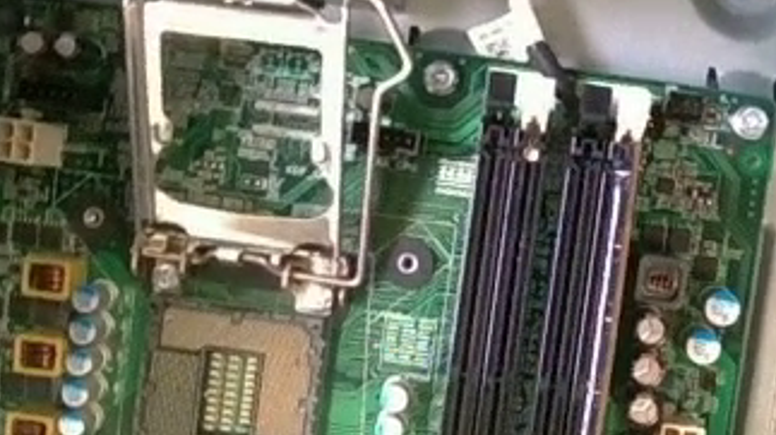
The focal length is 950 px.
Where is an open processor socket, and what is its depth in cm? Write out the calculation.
Pixel: (236, 378)
Opposite edges: (146, 387), (318, 407)
Span in the image = √((318 − 146)² + (407 − 387)²) = 173 px
Physical span ≈ 4.1 cm
Distance from the camera = focal length × physical span ÷ span in the image = 950 × 4.1 ÷ 173 = 22.5 cm
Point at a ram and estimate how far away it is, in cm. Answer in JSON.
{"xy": [582, 311], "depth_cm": 21.6}
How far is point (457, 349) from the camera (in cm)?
21.7
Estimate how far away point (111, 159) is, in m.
0.221
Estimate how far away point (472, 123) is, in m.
0.220
